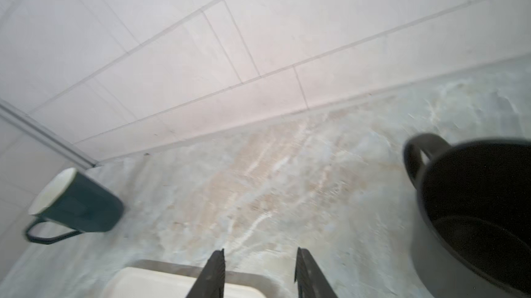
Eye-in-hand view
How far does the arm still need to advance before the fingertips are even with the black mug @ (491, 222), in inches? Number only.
2.3
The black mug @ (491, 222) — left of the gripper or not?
No
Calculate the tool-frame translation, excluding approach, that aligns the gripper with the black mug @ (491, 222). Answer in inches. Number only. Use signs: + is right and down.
[7.5, 1.6]
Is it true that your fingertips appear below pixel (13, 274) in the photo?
No
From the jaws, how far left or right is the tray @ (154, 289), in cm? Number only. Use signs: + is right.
-13.7
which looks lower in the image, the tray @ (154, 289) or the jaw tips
The tray @ (154, 289)
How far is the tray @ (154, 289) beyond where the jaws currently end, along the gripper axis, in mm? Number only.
103
